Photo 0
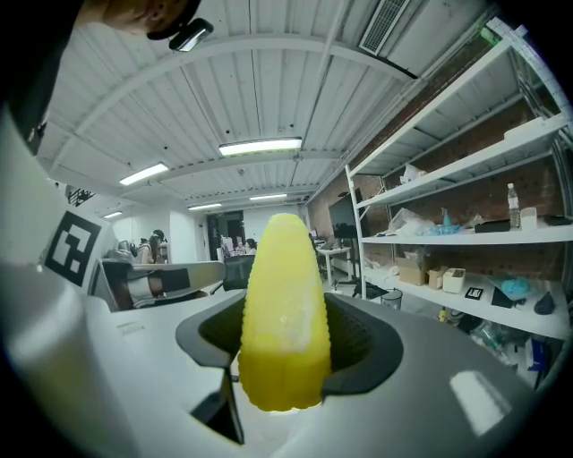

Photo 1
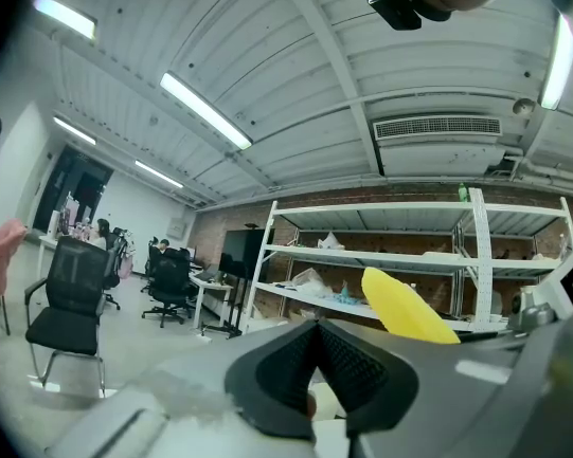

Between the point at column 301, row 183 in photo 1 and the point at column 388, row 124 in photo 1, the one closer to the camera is the point at column 388, row 124 in photo 1.
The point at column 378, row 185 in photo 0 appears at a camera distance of 6 ft.
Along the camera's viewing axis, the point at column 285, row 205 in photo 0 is 17 ft out.
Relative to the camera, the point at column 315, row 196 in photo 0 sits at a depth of 14 ft.
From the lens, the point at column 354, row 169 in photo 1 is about 7 ft away.
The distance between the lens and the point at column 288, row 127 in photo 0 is 6 ft.
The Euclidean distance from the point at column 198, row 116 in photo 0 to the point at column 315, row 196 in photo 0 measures 12 ft.
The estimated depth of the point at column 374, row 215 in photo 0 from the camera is 6 ft.
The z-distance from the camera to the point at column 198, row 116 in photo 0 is 4 ft.
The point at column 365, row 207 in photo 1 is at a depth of 4 ft.
